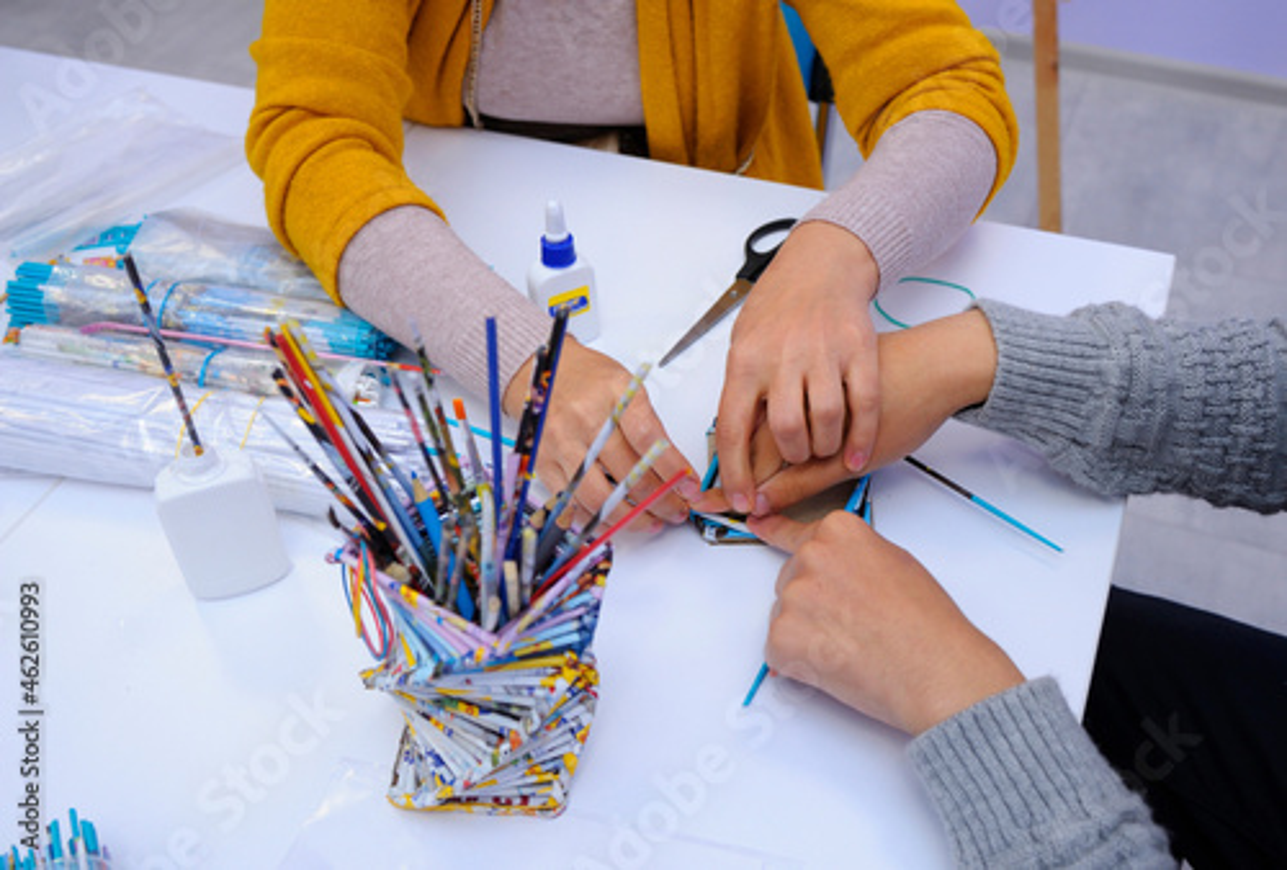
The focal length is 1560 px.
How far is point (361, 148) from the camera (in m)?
1.079
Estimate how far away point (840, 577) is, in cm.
83.9
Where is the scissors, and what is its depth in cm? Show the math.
Position in the image: (737, 286)
Edge pixels: (660, 366), (788, 220)
Apparent span = sqrt((788 - 660)**2 + (366 - 220)**2) = 194 px
Actual span ~ 13.4 cm
Depth = focal length * actual span / apparent span = 1560 * 13.4 / 194 = 107.8 cm
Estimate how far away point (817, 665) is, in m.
0.807
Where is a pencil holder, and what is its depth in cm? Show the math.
Position in the image: (487, 693)
Edge pixels: (361, 554), (534, 814)
Apparent span = sqrt((534 - 361)**2 + (814 - 554)**2) = 312 px
Actual span ~ 14.7 cm
Depth = focal length * actual span / apparent span = 1560 * 14.7 / 312 = 73.5 cm
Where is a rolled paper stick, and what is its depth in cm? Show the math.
Position in the image: (495, 413)
Edge pixels: (490, 317), (498, 516)
Apparent span = sqrt((498 - 490)**2 + (516 - 317)**2) = 199 px
Actual span ~ 8.7 cm
Depth = focal length * actual span / apparent span = 1560 * 8.7 / 199 = 68.2 cm
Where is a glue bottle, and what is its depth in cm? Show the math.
Position in the image: (220, 523)
Edge pixels: (184, 446), (250, 590)
Apparent span = sqrt((250 - 184)**2 + (590 - 446)**2) = 158 px
Actual span ~ 8.7 cm
Depth = focal length * actual span / apparent span = 1560 * 8.7 / 158 = 85.9 cm
